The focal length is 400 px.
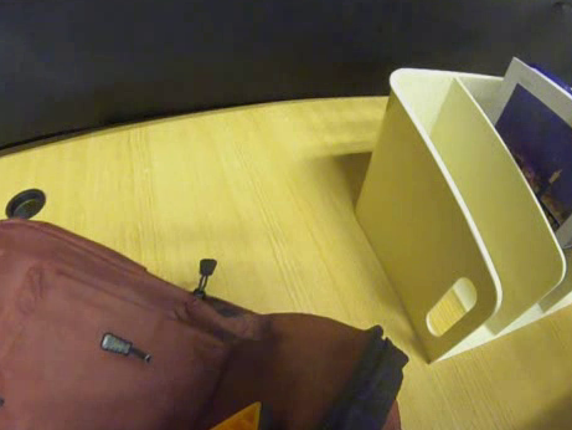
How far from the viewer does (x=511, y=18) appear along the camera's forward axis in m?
0.467

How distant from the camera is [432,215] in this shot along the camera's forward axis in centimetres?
31.2

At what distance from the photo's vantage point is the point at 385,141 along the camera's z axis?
36.8cm

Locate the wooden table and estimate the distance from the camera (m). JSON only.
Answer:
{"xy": [248, 177], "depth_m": 0.480}

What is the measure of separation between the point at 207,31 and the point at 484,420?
55.1cm

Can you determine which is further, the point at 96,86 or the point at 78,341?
the point at 96,86

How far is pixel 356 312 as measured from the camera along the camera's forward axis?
36.9 centimetres

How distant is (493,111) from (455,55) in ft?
0.741

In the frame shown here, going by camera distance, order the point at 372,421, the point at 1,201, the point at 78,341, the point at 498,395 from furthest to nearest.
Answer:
the point at 1,201 → the point at 498,395 → the point at 78,341 → the point at 372,421

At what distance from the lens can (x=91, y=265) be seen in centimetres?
28.0

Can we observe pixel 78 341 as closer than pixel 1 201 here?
Yes

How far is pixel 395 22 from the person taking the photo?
1.494 feet

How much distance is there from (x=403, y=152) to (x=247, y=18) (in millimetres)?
253

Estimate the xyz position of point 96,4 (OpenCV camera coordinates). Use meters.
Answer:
(-0.193, -0.260, 0.329)

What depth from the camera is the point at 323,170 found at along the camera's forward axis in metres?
0.501

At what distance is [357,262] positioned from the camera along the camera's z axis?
16.19 inches

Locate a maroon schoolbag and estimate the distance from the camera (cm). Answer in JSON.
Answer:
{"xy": [36, 363], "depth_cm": 23.2}

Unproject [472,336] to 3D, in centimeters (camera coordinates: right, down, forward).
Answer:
(19.4, 13.6, 35.9)

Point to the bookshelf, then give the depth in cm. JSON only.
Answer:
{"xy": [434, 214], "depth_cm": 30.7}

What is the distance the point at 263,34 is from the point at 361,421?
18.21 inches
